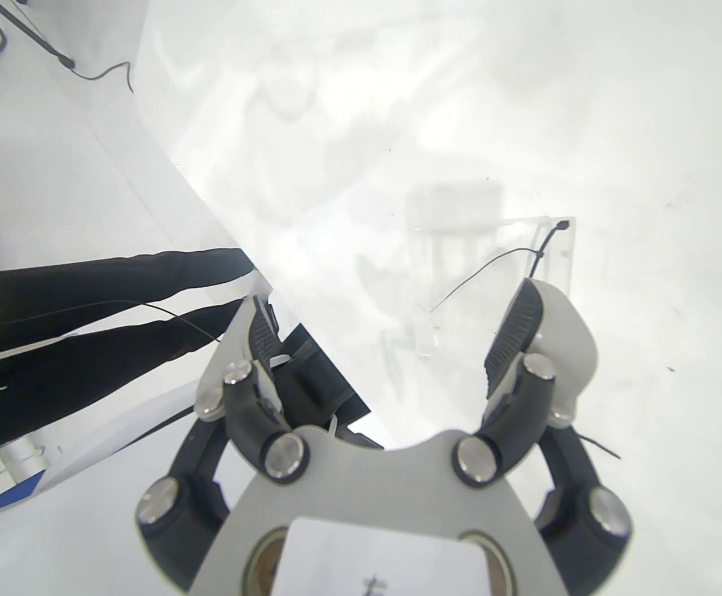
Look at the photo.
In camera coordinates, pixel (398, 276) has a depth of 21.8 centimetres.
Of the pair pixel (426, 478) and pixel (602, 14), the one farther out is pixel (602, 14).
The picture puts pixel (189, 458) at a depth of 6.8 centimetres.
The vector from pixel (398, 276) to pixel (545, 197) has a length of 11.9 centimetres.
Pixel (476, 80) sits 16.7 centimetres from the camera.
